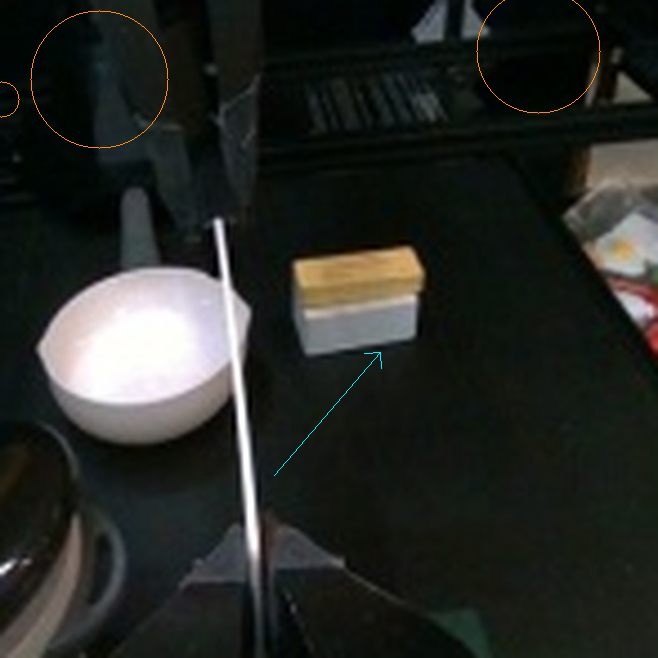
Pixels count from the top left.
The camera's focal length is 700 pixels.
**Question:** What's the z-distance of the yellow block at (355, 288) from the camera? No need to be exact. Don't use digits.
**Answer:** Thirty-four centimetres.

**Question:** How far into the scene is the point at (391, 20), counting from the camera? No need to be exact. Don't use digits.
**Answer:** Sixty centimetres.

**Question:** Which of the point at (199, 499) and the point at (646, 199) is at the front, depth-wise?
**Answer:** The point at (199, 499).

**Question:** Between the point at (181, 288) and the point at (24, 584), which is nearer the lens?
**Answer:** The point at (24, 584).

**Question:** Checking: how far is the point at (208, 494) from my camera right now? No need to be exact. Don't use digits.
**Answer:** Twenty-eight centimetres.

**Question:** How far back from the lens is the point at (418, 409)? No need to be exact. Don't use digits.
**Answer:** Thirty-two centimetres.

